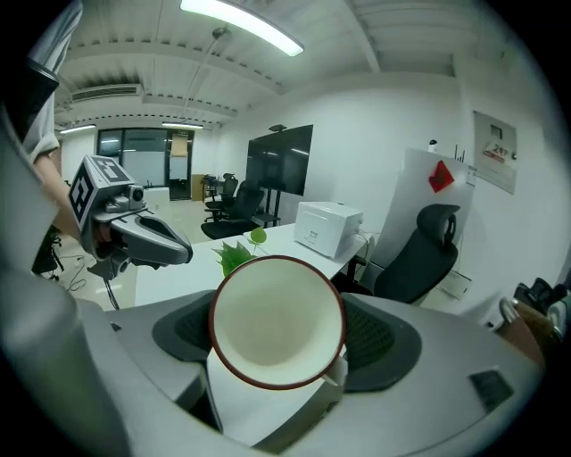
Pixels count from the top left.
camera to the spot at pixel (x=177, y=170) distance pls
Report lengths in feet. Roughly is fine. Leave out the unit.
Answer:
12
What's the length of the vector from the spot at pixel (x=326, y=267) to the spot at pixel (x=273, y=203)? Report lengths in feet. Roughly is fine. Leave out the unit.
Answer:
6
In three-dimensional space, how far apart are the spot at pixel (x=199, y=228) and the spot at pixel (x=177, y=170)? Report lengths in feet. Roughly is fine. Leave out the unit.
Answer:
10
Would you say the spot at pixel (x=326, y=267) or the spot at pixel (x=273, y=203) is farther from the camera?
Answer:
spot at pixel (x=273, y=203)
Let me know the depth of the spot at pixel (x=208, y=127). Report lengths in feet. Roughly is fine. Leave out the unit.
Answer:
12
